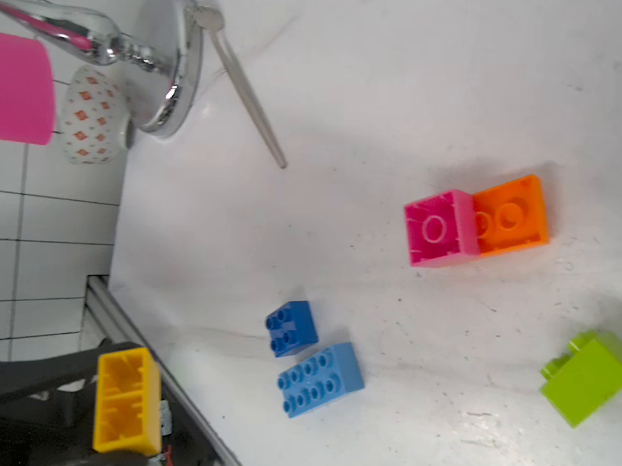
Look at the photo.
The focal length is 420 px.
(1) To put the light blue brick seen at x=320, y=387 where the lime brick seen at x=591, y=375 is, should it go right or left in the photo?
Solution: right
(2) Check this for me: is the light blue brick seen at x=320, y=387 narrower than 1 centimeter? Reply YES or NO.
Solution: NO.
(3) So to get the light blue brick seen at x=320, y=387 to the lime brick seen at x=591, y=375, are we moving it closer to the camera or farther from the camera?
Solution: closer
